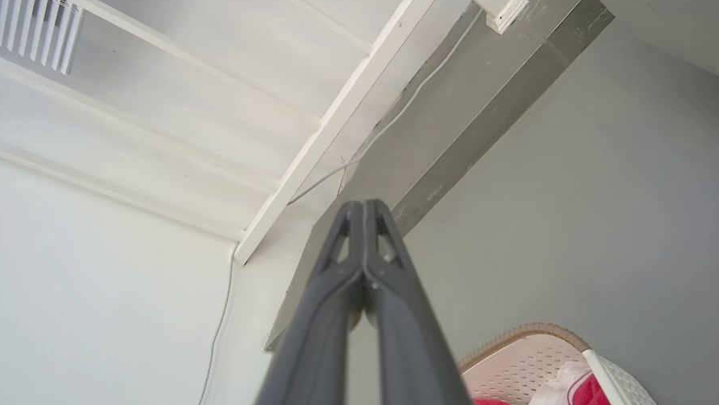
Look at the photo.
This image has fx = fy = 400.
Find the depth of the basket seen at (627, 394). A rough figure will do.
About 0.32 m.
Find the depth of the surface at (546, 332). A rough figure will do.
About 0.39 m.
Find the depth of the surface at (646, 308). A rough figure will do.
About 0.44 m.
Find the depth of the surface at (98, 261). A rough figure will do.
About 0.89 m.
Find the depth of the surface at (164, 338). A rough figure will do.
About 0.97 m.
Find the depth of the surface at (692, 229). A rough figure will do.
About 0.43 m.
